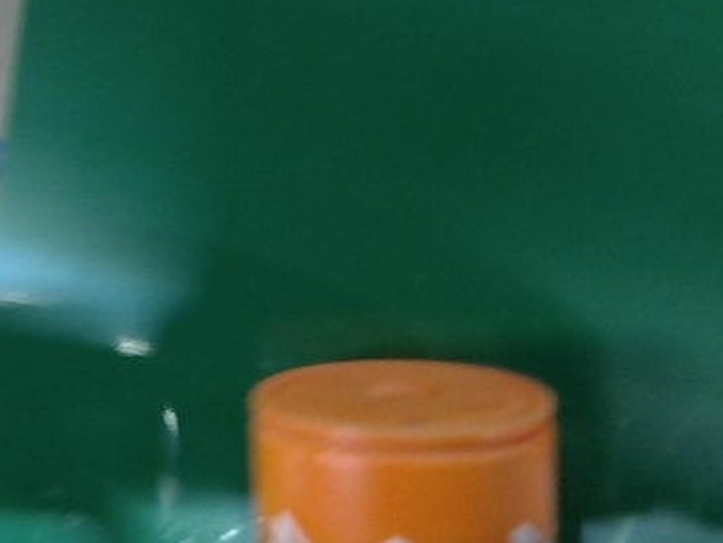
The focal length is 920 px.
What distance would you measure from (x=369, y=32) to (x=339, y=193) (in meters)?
0.03

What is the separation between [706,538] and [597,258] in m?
0.05

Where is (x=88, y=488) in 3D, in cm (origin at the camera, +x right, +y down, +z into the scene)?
(-4.9, 3.9, 16.3)

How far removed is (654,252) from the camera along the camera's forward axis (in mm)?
164

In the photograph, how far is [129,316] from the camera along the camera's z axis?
0.16 meters

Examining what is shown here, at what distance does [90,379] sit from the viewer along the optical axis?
160 mm

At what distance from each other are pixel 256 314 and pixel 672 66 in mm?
82

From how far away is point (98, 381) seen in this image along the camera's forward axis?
0.16 metres

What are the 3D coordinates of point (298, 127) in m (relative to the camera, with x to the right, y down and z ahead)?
(-0.011, -0.025, 0.157)

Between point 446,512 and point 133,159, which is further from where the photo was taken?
point 133,159

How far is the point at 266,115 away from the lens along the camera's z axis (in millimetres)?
156

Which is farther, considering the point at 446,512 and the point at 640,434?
the point at 640,434

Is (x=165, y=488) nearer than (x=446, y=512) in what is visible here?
No

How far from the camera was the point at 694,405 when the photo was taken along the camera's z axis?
0.549 ft

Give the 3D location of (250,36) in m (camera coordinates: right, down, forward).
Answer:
(-0.019, -0.040, 0.154)

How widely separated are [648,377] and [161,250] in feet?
0.29

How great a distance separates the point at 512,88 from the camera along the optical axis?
0.16 meters

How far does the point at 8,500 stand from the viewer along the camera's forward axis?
0.16 meters

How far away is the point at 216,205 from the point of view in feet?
0.52
